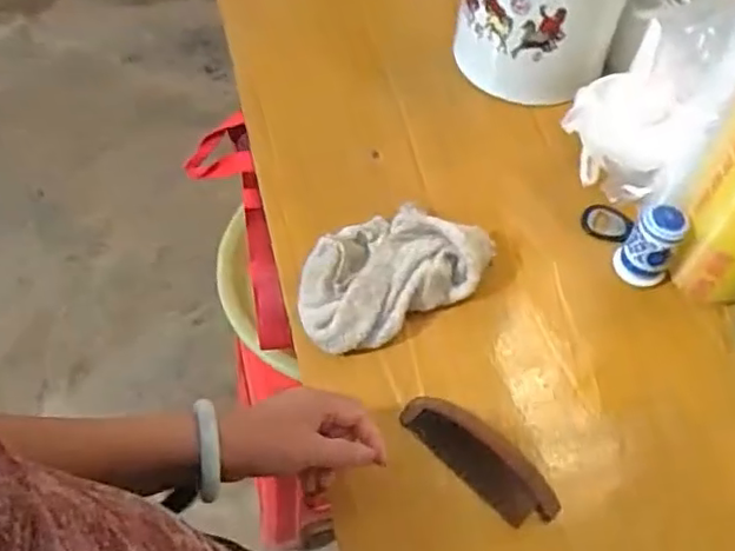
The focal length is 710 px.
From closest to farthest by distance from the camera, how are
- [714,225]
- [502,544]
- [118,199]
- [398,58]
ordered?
[502,544] → [714,225] → [398,58] → [118,199]

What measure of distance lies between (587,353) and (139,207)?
5.223 ft

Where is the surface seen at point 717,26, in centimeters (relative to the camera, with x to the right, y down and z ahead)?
(29.4, -20.9, 59.5)

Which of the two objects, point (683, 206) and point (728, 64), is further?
point (683, 206)

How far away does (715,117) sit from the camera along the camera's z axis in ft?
2.098

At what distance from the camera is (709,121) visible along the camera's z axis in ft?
2.116

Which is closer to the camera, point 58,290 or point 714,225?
point 714,225

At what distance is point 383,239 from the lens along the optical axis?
2.305 ft

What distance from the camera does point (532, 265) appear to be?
733 millimetres

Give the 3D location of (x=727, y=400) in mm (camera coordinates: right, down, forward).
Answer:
(335, 117, 661)

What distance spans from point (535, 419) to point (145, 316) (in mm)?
1261

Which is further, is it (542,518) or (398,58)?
(398,58)

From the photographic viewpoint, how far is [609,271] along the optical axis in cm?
73.6

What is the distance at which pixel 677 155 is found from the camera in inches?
27.13

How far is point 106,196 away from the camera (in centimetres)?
203.0

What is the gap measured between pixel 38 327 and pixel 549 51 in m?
1.437

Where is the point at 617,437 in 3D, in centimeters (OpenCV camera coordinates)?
(24.9, 16.1, 70.5)

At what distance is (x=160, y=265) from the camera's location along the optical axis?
5.839 ft

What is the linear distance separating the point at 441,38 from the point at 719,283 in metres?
0.439

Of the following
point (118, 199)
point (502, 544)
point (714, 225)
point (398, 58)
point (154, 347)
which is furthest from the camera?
point (118, 199)

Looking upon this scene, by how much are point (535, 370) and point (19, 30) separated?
222.0cm

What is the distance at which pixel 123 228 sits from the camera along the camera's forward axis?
1.986 metres

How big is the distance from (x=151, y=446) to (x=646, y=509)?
472mm
